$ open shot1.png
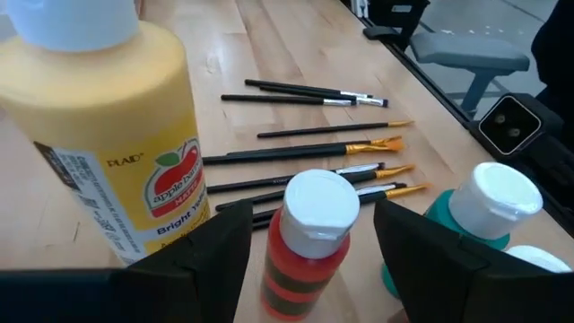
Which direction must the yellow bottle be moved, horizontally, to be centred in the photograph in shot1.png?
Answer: right
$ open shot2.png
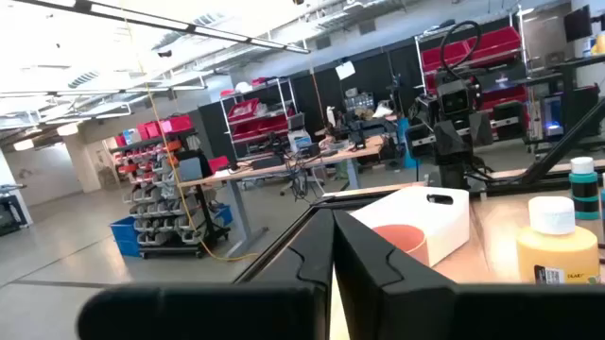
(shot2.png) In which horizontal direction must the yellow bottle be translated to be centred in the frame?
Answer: left
